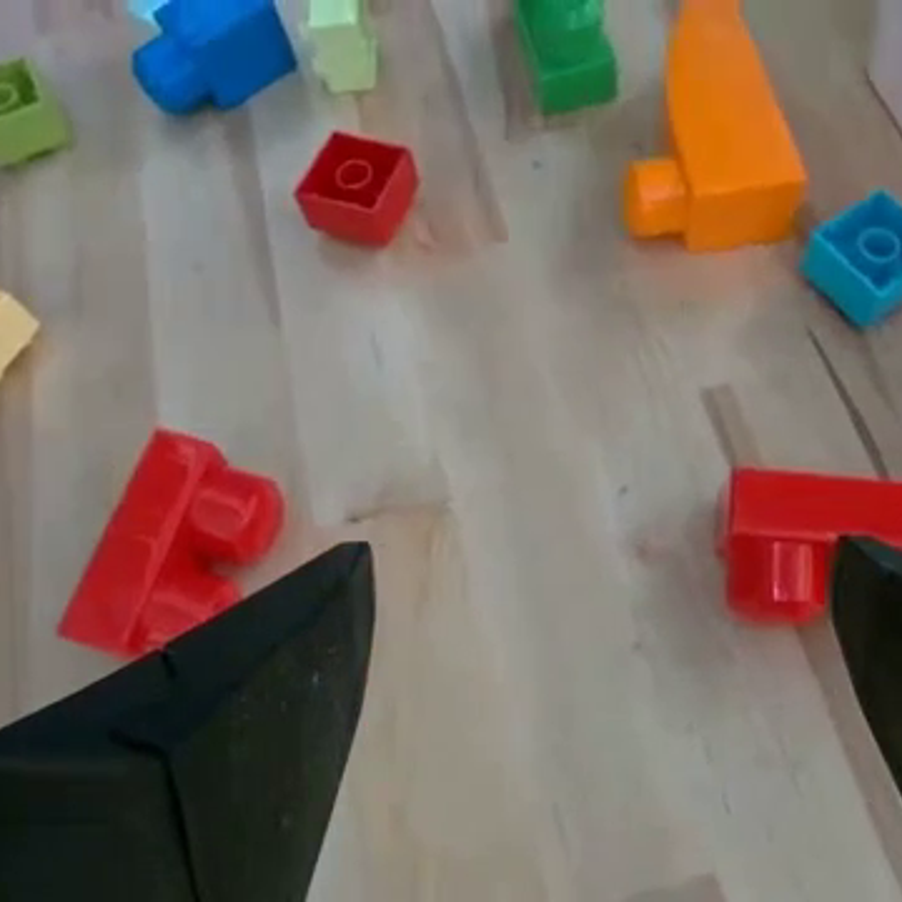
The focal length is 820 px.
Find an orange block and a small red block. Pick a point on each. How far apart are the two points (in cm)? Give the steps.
Orange block: pixel (717, 196), depth ≈ 26.8 cm
Small red block: pixel (357, 189), depth ≈ 28.9 cm
Difference across the image ≈ 12.4 cm
Depth difference = 28.9 - 26.8 = 2.1 cm
Total distance = sqrt(difference across the image^2 + depth difference^2) = sqrt(12.4^2 + 2.1^2) = 12.6 cm
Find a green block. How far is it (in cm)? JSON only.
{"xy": [11, 114], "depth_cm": 31.2}
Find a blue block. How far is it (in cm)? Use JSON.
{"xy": [875, 254], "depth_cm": 27.2}
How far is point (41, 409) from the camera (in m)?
0.281
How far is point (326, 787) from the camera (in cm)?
8.8
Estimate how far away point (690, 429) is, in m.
0.265
